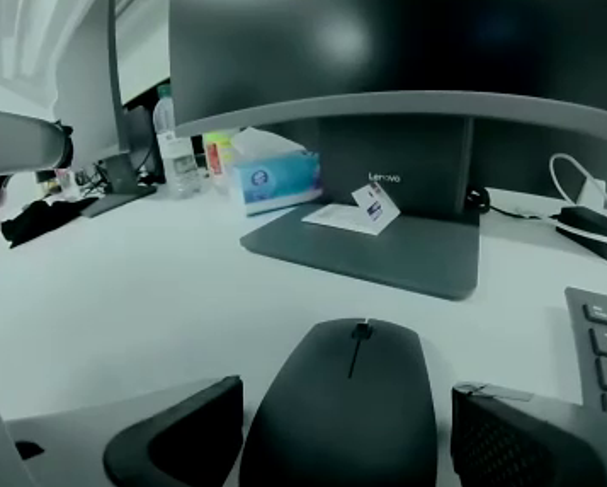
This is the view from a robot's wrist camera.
From the viewpoint of this photo, the black computer mouse near (x=346, y=474) is 7 cm away.
The distance from the camera to point (x=274, y=353) is 13 cm.
Relative to the camera, point (x=488, y=159) sits at a depth of 32 cm.
Seen from the camera, point (x=412, y=324) lies at a depth of 14 cm.
In this photo, of point (x=344, y=189) and point (x=476, y=237), the more distant one is point (x=344, y=189).
